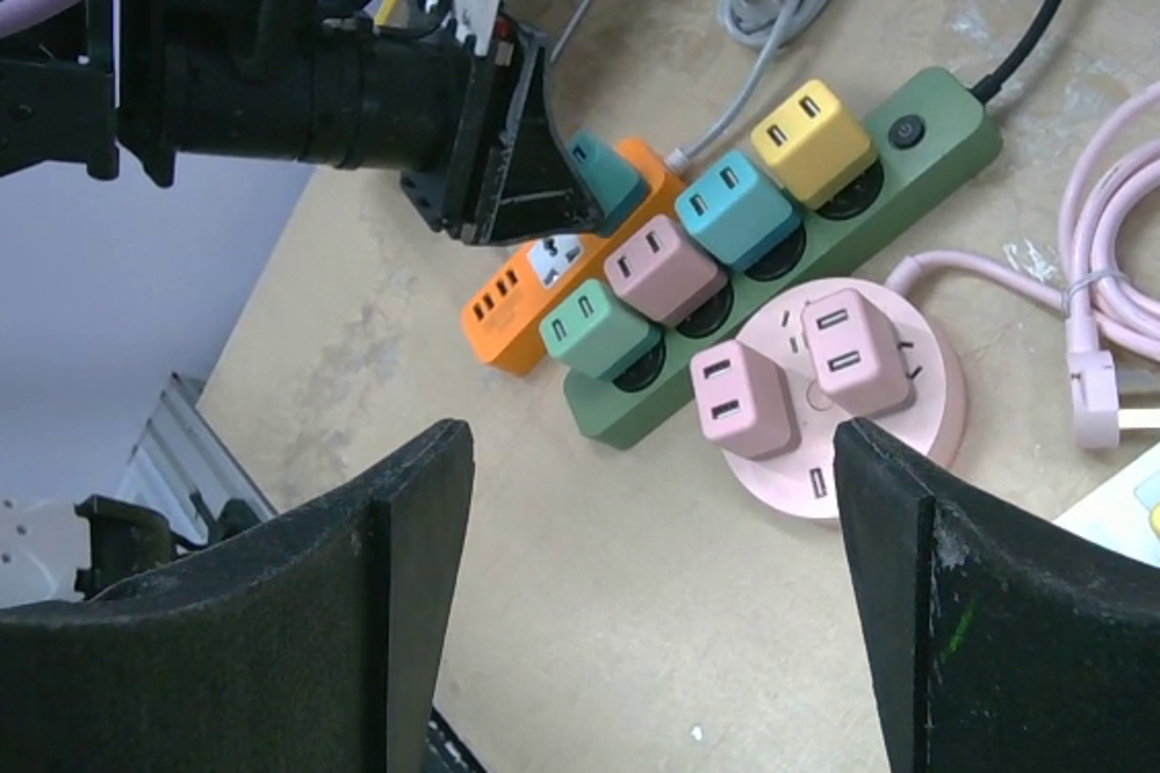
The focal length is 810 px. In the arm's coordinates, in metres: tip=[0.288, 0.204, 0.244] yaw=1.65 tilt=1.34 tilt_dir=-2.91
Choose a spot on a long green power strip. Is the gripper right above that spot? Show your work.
Long green power strip: pixel (930, 157)
Where the gripper would land: (979, 567)
Gap right in the picture ≈ 0.016 m, ignoring height (the point only appears left of the landing spot because of the viewpoint)
Gap up in the picture ≈ 0.171 m
Picture right, in the arm's axes = (cos(yaw), sin(yaw)) = (cos(1.65), sin(1.65)) = (-0.079, 0.997)
Picture up, in the arm's axes = (-sin(yaw), cos(yaw)) = (-0.997, -0.079)
Move = gap right × picture right + gap up × picture up = 0.016 × (-0.079, 0.997) + 0.171 × (-0.997, -0.079) = (-0.172, 0.002) m
New position = tip + move = (0.288, 0.204) + (-0.172, 0.002) = (0.116, 0.206) m
Distance to move = √((-0.172)² + 0.002²) = 0.172 m
Lined up (within 0.02 m)? 0.172 ≥ 0.02, so no
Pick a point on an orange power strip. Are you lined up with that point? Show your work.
Orange power strip: pixel (502, 317)
Where the gripper would land: (979, 567)
Gap right in the picture ≈ -0.241 m
Gap up in the picture ≈ 0.162 m
Picture right, in the arm's axes = (cos(yaw), sin(yaw)) = (cos(1.65), sin(1.65)) = (-0.079, 0.997)
Picture up, in the arm's axes = (-sin(yaw), cos(yaw)) = (-0.997, -0.079)
Move = gap right × picture right + gap up × picture up = -0.241 × (-0.079, 0.997) + 0.162 × (-0.997, -0.079) = (-0.142, -0.253) m
New position = tip + move = (0.288, 0.204) + (-0.142, -0.253) = (0.146, -0.049) m
Distance to move = √((-0.142)² + (-0.253)²) = 0.290 m
Lined up (within 0.02 m)? 0.290 ≥ 0.02, so no
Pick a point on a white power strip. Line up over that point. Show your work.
White power strip: pixel (1113, 512)
Where the gripper would land: (979, 567)
Gap right in the picture ≈ 0.055 m
Gap up in the picture ≈ 0.011 m
Picture right, in the arm's axes = (cos(yaw), sin(yaw)) = (cos(1.65), sin(1.65)) = (-0.079, 0.997)
Picture up, in the arm's axes = (-sin(yaw), cos(yaw)) = (-0.997, -0.079)
Move = gap right × picture right + gap up × picture up = 0.055 × (-0.079, 0.997) + 0.011 × (-0.997, -0.079) = (-0.015, 0.054) m
New position = tip + move = (0.288, 0.204) + (-0.015, 0.054) = (0.273, 0.258) m
Distance to move = √((-0.015)² + 0.054²) = 0.056 m
Lined up before the move (within 0.02 m)? 0.056 ≥ 0.02, so no
